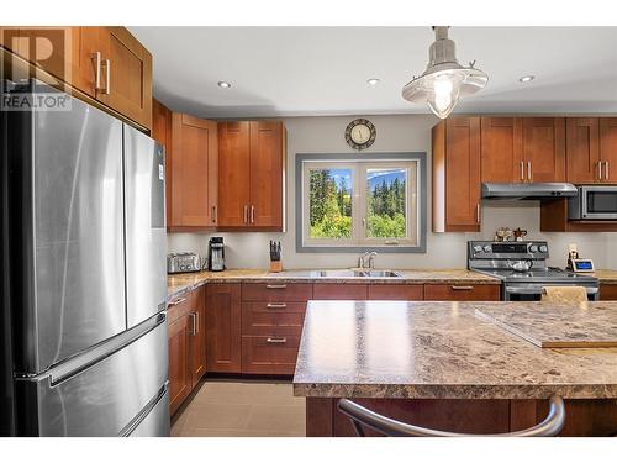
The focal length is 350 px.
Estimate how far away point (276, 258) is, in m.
3.406
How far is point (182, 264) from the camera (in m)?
3.250
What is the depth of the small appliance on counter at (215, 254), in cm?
345.3
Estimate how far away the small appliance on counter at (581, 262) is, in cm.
331.1
